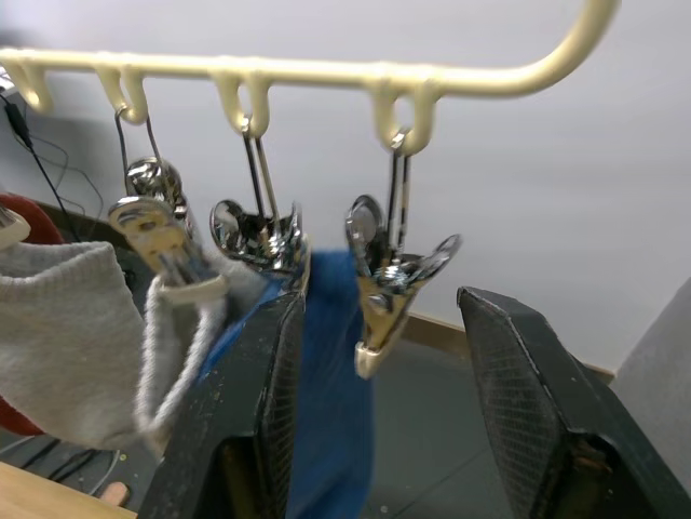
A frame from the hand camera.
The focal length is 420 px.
**Check whether the distance from the camera to the spot at (35,330) is below 50 centimetres.**
Yes

**How far does the spot at (75,462) lie from the point of view of this shot in cm?**
93.9

**Find the depth of the spot at (76,498). In cm, please.**
27.2

